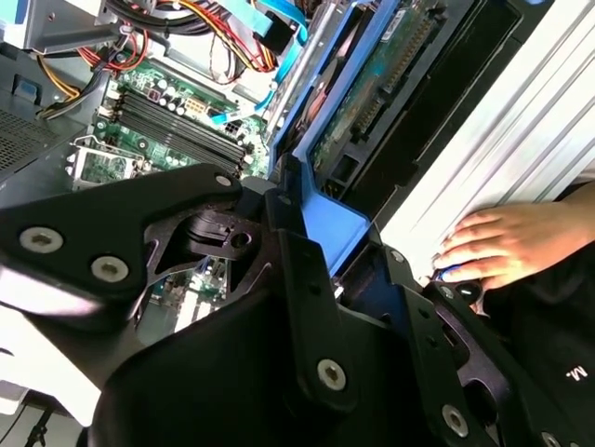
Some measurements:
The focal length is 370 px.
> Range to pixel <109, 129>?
38.5 centimeters
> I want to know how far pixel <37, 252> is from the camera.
6.2 centimeters
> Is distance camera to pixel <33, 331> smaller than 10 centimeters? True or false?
True
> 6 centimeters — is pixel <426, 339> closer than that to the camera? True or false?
False
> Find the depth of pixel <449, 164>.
43.8 centimeters
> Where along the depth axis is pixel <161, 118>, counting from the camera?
37.4 centimeters
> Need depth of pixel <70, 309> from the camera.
6.3 centimeters
